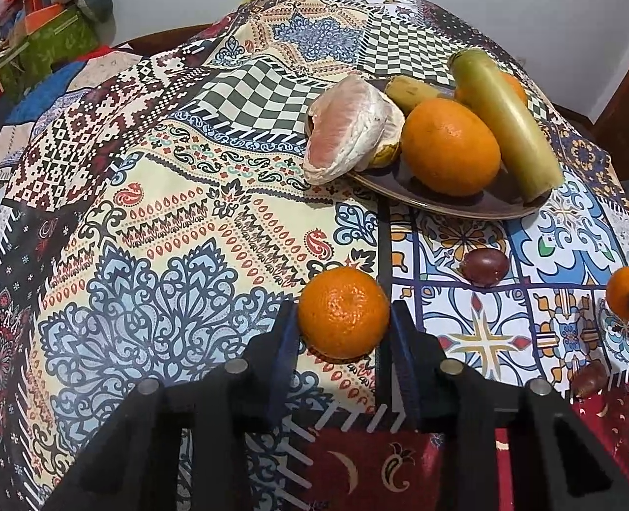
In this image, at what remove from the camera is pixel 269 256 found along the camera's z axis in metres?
0.147

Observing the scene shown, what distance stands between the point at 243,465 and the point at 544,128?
369mm

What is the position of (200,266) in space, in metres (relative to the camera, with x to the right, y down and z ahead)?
(-0.056, 0.006, 0.141)

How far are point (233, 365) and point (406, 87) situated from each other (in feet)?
0.760

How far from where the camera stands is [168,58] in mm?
237

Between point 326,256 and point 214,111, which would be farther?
point 214,111

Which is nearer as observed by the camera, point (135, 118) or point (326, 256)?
point (326, 256)

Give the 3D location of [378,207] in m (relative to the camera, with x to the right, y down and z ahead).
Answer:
(0.037, -0.027, 0.170)

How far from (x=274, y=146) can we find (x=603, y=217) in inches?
11.21

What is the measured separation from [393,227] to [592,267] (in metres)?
0.156

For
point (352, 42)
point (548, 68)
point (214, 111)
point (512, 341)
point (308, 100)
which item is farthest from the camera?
point (548, 68)

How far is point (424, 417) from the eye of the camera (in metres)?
0.064

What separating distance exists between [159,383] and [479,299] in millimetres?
149

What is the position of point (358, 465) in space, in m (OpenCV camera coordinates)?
(0.015, 0.082, 0.096)

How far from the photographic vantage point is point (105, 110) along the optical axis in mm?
197

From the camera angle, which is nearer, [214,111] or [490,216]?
[490,216]

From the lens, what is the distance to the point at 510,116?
0.138 m

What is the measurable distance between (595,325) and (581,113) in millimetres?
2350

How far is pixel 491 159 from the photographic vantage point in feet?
0.455

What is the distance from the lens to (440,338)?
128 millimetres

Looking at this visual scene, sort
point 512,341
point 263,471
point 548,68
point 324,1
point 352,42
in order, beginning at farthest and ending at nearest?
point 548,68, point 324,1, point 352,42, point 512,341, point 263,471

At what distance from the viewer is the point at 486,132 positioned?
13.9 centimetres

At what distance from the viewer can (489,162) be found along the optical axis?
13.9 centimetres
